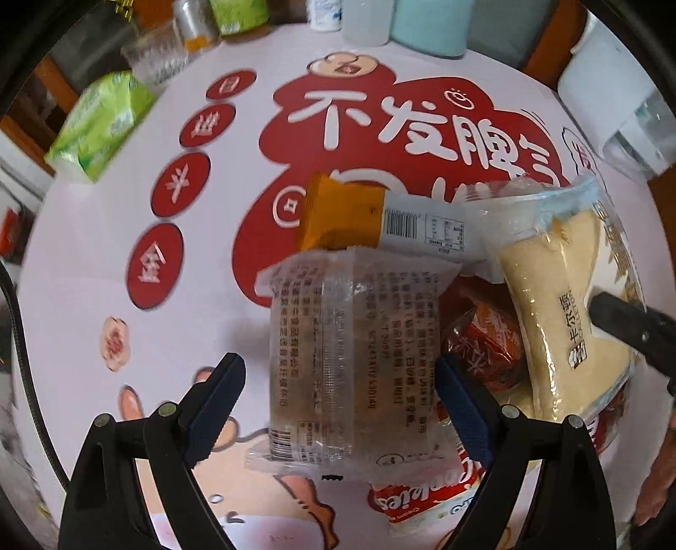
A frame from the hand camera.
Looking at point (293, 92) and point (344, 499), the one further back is point (293, 92).
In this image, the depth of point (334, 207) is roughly 13.7 centimeters.
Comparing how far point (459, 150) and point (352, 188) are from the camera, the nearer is point (352, 188).
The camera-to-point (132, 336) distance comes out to 13.4 centimeters.
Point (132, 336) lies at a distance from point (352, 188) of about 17.1 centimeters.
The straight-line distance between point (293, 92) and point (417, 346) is 22.7 centimeters.
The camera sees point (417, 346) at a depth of 9.3 centimeters.
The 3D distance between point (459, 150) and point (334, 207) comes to 12.5 centimeters.
